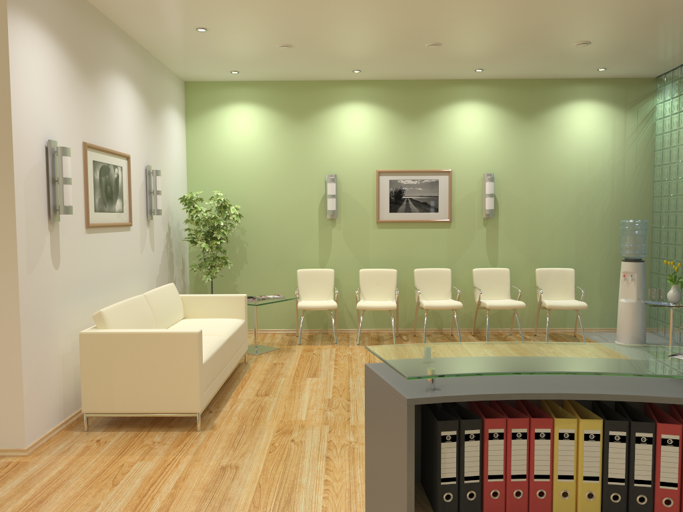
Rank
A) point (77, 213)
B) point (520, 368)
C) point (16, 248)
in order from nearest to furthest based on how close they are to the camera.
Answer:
1. point (520, 368)
2. point (16, 248)
3. point (77, 213)

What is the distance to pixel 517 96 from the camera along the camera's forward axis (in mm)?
7748

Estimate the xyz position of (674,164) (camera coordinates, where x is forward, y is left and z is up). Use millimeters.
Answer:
(7251, -4084, 1124)

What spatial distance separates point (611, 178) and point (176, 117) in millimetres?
5690

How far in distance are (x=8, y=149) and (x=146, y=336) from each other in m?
1.54

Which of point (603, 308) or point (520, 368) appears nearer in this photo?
point (520, 368)

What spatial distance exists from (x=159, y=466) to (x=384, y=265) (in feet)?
15.4

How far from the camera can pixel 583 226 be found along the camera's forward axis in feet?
25.8

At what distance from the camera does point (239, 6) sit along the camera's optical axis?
5.02 metres

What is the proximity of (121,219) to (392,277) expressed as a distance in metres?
3.51

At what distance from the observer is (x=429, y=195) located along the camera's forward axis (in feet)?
25.7

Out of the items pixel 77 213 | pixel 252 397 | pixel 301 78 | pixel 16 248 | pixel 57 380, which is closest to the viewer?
pixel 16 248

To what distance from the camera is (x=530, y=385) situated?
5.57ft

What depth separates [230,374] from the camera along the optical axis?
5.46 meters

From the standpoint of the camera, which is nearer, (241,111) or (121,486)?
(121,486)

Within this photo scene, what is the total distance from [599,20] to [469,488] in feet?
16.8

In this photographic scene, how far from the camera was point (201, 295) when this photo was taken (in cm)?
624

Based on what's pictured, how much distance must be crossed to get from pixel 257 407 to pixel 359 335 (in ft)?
8.45

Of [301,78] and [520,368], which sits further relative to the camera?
[301,78]

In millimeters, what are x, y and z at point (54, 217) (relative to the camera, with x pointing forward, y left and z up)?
(4231, 2054, 274)

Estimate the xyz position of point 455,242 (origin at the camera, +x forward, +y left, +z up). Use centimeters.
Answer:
(788, -151, 18)

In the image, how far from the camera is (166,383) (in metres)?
4.30

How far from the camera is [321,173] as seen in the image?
7838 millimetres
